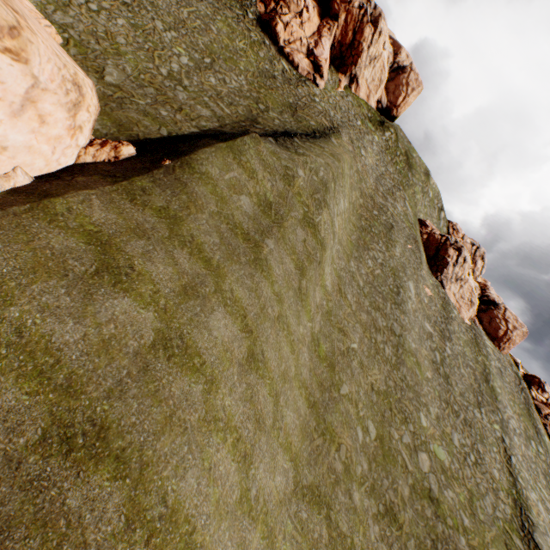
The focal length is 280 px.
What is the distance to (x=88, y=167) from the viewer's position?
12758 millimetres

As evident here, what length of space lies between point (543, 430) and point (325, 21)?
219 feet

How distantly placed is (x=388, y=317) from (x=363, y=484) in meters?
14.4

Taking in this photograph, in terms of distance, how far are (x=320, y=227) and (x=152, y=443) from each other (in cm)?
1655

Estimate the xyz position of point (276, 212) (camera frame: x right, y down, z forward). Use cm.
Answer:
(8, -398, 1755)

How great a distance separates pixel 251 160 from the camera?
687 inches

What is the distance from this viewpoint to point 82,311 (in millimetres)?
8352

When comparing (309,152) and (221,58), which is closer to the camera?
(309,152)

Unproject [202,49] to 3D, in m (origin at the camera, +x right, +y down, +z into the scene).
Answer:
(-7.80, -24.22, 29.53)

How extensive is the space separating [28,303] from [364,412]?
19.6 m

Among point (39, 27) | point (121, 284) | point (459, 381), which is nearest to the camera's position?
point (121, 284)

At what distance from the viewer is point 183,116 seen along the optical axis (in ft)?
74.1

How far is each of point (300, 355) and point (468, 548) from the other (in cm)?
1805

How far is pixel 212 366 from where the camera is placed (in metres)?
10.4

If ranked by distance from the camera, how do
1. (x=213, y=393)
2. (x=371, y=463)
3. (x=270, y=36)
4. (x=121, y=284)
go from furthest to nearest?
(x=270, y=36) > (x=371, y=463) > (x=213, y=393) > (x=121, y=284)

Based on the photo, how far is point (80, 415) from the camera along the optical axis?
7426 mm

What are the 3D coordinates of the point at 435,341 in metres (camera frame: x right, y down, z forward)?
(18.57, 7.72, 31.86)

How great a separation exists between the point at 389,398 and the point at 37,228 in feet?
78.4

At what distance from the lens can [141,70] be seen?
76.1ft

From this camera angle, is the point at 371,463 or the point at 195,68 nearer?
the point at 371,463

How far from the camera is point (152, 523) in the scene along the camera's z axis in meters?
7.19

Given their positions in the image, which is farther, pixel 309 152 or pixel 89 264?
pixel 309 152

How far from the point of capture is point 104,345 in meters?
8.34
